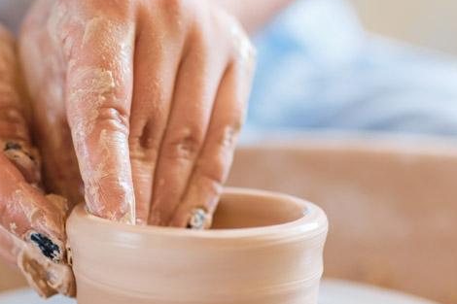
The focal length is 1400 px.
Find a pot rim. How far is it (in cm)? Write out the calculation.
Position in the image: (258, 232)
Endpoints: (67, 222), (326, 219)
Size in the image = √((326 − 67)² + (222 − 219)²) = 259 px
Physical size ≈ 10.6 cm
Distance = focal length × physical size ÷ size in the image = 1400 × 10.6 ÷ 259 = 57.3 cm
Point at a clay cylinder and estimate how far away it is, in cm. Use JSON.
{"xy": [199, 295], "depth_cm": 56.8}
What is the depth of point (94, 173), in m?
0.584
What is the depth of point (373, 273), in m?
0.838
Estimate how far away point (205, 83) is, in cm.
65.2
